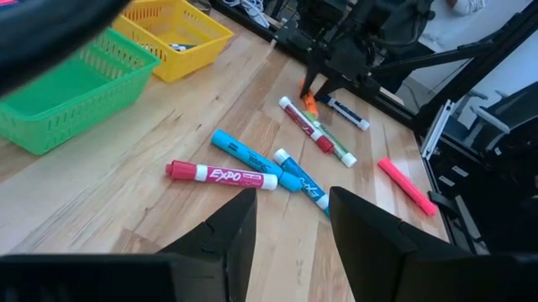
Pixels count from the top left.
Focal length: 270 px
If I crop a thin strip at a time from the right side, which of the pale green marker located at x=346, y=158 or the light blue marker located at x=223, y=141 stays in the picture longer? the light blue marker
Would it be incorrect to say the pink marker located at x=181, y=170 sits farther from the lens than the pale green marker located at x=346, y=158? yes
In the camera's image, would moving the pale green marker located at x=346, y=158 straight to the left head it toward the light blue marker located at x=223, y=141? yes
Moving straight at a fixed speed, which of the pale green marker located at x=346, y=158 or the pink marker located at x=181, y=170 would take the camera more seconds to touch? the pale green marker
